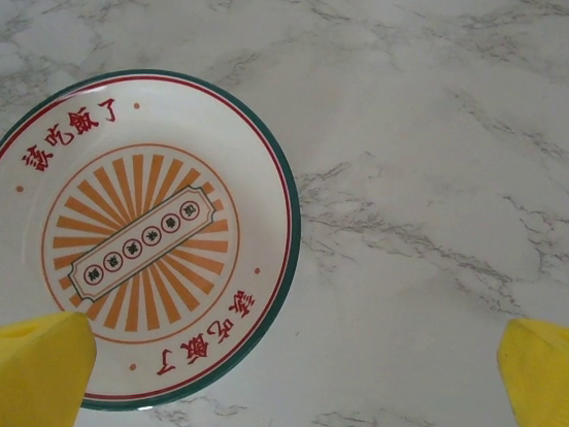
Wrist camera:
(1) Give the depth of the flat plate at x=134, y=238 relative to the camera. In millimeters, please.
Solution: 253 mm
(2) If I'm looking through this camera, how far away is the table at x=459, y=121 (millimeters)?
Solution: 271 mm
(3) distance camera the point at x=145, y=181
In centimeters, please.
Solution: 26.0 cm
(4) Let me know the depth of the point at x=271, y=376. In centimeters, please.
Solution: 24.4 cm
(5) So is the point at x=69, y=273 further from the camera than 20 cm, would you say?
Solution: yes
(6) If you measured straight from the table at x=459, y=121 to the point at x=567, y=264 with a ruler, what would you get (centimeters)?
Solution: 11.4 cm
